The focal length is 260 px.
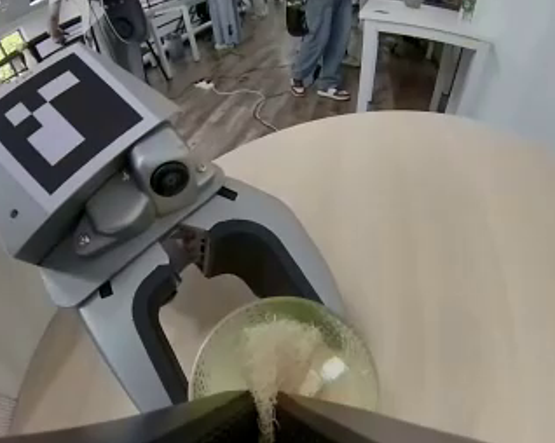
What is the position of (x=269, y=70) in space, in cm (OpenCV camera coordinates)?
(-7.5, -158.9, 262.5)

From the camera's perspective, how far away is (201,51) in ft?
11.039

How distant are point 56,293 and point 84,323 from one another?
0.019 m

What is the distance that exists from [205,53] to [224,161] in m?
3.836

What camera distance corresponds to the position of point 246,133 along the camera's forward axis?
183.1 cm

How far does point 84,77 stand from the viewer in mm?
97

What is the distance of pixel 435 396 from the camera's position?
155 millimetres

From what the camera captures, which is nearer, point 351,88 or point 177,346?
point 177,346

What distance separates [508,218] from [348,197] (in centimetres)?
19.7

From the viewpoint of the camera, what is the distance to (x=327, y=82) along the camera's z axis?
218.7cm

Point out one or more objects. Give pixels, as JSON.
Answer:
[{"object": "cup", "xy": [323, 361]}]

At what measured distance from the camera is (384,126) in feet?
1.238

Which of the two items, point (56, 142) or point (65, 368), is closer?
point (56, 142)

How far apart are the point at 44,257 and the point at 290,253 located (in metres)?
0.124

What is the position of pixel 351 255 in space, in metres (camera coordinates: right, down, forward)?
(0.070, 0.031, 0.241)

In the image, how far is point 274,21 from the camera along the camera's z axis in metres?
4.214

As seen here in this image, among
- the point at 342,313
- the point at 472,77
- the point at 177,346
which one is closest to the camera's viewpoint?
the point at 342,313

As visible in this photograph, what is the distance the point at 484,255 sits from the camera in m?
0.229
